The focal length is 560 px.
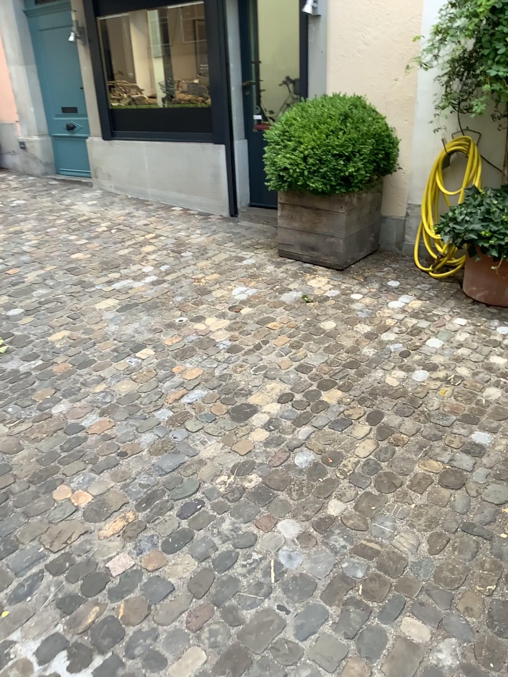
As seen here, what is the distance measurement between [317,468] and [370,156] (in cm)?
234

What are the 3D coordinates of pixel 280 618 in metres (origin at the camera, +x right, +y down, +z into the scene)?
(0.08, 0.83, 1.61)

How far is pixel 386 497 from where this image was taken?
2.05 metres

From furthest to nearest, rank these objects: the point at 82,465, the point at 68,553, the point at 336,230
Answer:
the point at 336,230 > the point at 82,465 > the point at 68,553

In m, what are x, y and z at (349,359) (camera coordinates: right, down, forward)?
(0.51, 0.15, 2.97)

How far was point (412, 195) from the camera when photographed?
4242 mm

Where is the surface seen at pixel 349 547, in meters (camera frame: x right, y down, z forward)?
(0.32, 0.71, 1.84)

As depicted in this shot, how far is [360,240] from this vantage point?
4.18 metres

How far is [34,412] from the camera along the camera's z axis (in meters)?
2.57

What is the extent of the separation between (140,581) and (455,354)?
6.59 ft

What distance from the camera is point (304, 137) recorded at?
12.3 ft

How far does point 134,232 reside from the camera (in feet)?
16.4

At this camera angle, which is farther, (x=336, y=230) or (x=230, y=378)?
(x=336, y=230)

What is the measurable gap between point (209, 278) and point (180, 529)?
2331mm

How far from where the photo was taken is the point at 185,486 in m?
2.12

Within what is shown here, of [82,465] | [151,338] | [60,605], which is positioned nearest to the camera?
[60,605]

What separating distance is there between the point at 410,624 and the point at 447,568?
0.24 m

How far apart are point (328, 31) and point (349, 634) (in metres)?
4.18

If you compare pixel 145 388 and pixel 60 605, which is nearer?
pixel 60 605

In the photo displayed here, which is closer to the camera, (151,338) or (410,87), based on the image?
(151,338)

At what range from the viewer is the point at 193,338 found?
126 inches

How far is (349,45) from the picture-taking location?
4.20m

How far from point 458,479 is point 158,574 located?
3.76ft
